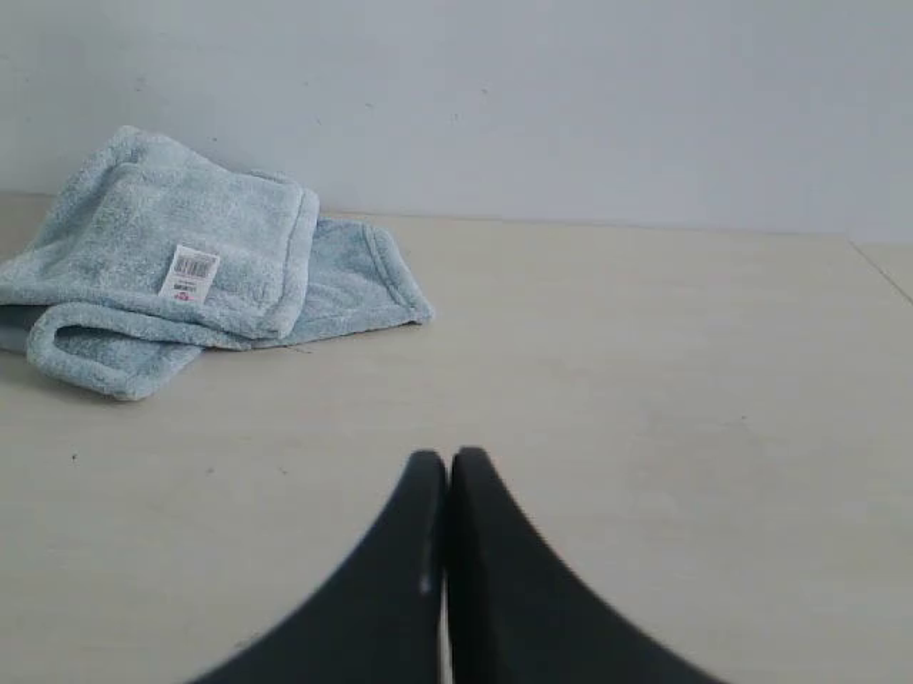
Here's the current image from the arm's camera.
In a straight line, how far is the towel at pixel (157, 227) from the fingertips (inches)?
17.1

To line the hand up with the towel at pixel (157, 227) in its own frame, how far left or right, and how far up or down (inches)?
7.9 to the left; 1.6 down

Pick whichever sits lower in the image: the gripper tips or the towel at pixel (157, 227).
the gripper tips

